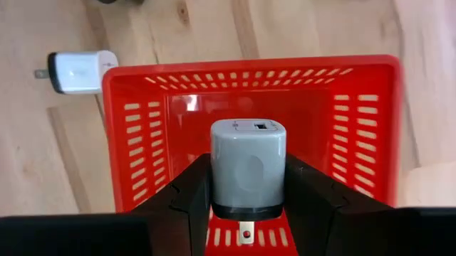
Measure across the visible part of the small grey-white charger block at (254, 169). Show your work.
True size ≈ 2.6 cm
Opposite edges: (211, 169), (284, 169)
Size in the image = 284 - 211 = 73 px
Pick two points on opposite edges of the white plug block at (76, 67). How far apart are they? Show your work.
True size ≈ 2.8 cm
Opposite edges: (76, 52), (76, 93)
Size in the image = 93 - 52 = 41 px
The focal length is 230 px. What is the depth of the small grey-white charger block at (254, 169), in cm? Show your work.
Depth = focal length * true size / size in the image = 230 * 2.6 / 73 = 8.2 cm
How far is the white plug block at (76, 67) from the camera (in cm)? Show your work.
Depth = focal length * true size / size in the image = 230 * 2.8 / 41 = 15.7 cm
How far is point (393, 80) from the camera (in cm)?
11.2
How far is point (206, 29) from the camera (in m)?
0.172
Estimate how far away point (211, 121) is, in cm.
17.7
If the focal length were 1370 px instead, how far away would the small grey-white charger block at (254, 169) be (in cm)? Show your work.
Depth = focal length * true size / size in the image = 1370 * 2.6 / 73 = 48.8 cm
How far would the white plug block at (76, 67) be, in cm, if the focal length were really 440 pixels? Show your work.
Depth = focal length * true size / size in the image = 440 * 2.8 / 41 = 30.0 cm
